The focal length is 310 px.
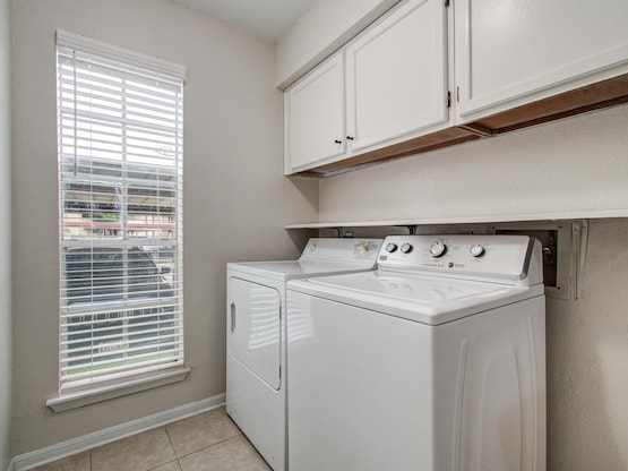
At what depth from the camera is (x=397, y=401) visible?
0.87 metres

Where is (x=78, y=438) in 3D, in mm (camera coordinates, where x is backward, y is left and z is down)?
(-1675, 1240, 1071)

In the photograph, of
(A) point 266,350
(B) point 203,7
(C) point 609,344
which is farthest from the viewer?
(B) point 203,7

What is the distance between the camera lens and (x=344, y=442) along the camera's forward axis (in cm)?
105

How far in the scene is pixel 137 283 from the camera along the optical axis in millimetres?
1855

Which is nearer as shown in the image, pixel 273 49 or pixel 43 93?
pixel 43 93

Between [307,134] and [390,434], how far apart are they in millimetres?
1815

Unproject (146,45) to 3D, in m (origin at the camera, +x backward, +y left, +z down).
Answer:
(-1.88, 0.99, -1.12)

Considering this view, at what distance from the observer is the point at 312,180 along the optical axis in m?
2.59

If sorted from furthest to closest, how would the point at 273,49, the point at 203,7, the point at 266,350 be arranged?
the point at 273,49
the point at 203,7
the point at 266,350

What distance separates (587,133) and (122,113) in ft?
7.35

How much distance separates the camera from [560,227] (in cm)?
125

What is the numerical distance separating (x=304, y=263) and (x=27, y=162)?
1.55 m

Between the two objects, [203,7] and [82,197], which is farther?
[203,7]

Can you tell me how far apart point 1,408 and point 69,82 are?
5.09 feet

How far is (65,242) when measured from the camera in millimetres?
1655

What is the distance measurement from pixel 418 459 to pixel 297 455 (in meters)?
0.70

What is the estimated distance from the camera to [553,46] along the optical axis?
101cm

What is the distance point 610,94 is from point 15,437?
9.51ft

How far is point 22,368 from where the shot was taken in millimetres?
1550

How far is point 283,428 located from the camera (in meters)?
1.41

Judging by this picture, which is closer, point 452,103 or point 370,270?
point 452,103

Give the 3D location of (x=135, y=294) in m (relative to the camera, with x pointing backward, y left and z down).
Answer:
(-1.85, 1.04, 0.35)
